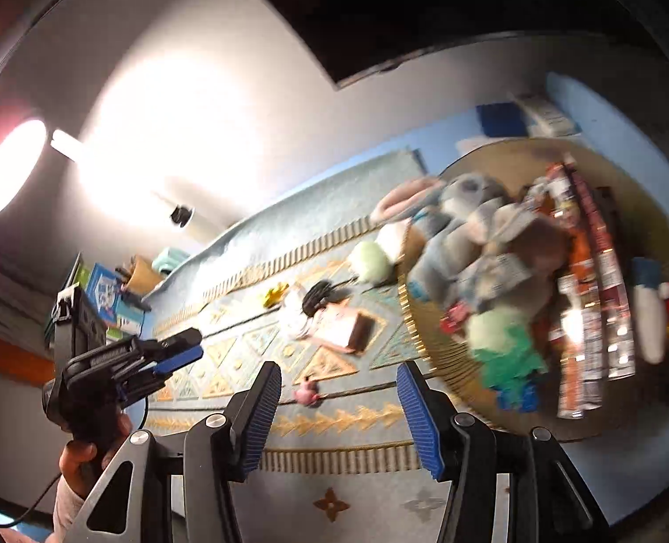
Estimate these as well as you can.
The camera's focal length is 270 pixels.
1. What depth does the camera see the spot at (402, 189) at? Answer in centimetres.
23.7 cm
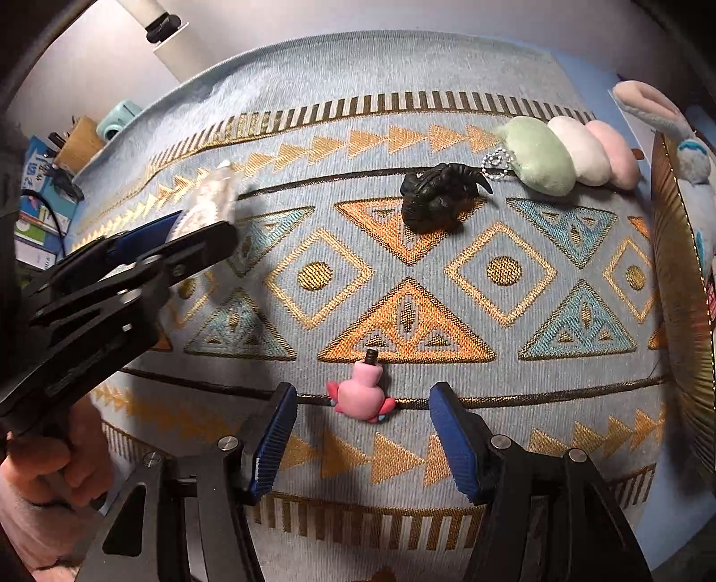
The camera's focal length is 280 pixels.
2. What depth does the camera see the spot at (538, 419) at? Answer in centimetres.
11.8 cm
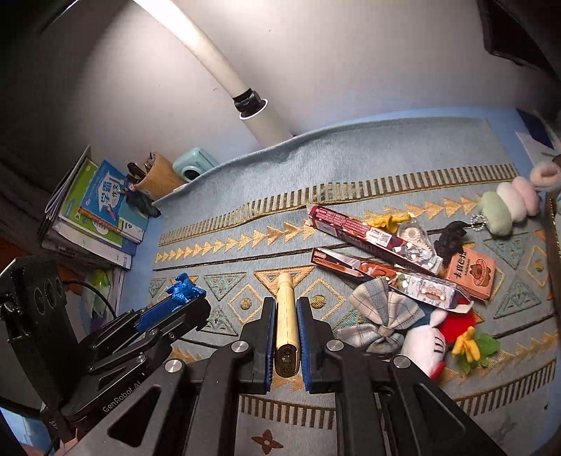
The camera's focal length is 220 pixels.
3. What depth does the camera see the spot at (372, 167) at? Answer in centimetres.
26.4 cm
